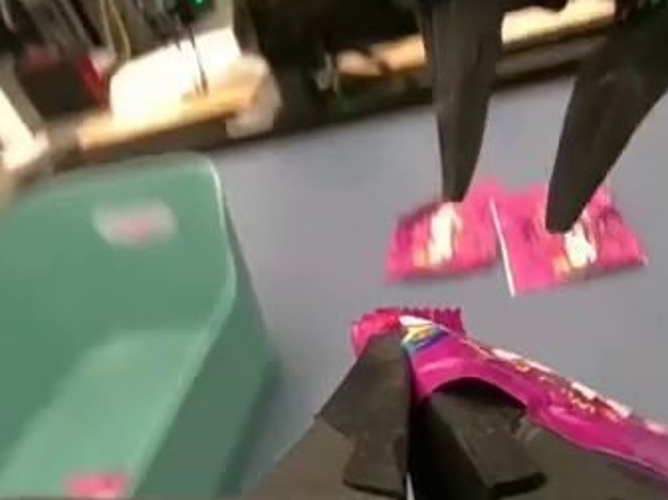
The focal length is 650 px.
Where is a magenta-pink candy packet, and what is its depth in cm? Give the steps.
Pixel: (445, 245)
Edge pixels: (391, 239), (493, 222)
Span in the image = √((493 − 391)² + (239 − 222)²) = 103 px
Physical span ≈ 6.8 cm
Depth = focal length × physical span / span in the image = 650 × 6.8 / 103 = 42.9 cm
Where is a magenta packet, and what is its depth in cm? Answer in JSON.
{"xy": [550, 258], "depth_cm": 37.3}
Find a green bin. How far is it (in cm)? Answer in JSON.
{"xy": [70, 360], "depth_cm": 43.5}
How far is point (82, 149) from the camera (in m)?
0.772
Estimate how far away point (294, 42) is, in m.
0.595
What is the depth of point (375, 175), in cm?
52.3
